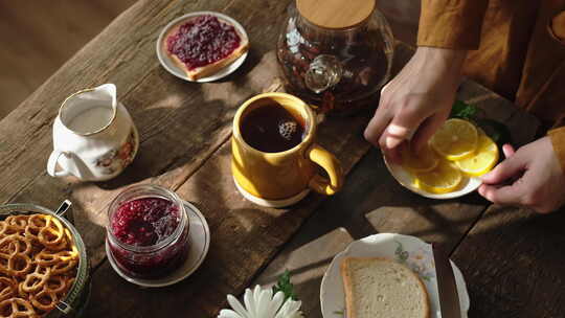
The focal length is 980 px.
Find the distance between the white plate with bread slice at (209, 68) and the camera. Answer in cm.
128.2 cm
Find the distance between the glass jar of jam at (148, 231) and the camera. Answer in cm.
109.3 cm
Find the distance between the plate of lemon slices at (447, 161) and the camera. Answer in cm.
120.6 cm
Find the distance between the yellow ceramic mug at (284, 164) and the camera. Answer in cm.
111.2 cm
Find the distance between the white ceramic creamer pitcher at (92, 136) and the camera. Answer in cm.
113.8 cm
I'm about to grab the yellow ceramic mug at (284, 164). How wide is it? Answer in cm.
11.9 cm
